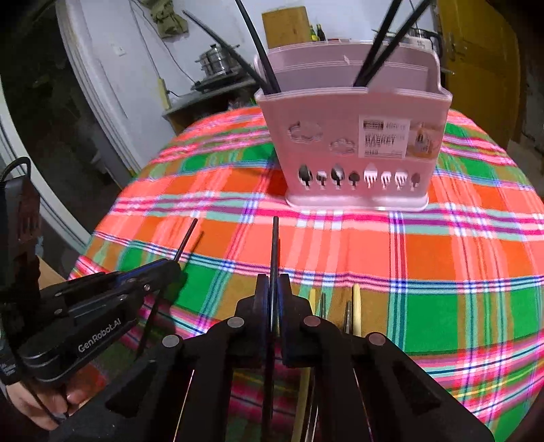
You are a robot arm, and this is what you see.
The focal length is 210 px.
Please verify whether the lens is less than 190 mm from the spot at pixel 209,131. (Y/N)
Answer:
N.
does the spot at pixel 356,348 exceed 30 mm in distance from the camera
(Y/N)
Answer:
Y.
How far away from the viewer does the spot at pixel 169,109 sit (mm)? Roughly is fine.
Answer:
Relative to the camera, the spot at pixel 169,109 sits at a depth of 1124 mm.
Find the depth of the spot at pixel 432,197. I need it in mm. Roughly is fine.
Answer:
The distance from the camera to the spot at pixel 432,197 comes out to 160 mm.
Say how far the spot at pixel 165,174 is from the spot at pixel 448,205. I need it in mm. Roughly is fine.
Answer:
distance from the spot at pixel 165,174 to the spot at pixel 448,205 is roughly 409 mm
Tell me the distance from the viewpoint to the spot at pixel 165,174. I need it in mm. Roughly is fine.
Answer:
Seen from the camera, the spot at pixel 165,174 lies at a depth of 329 mm.
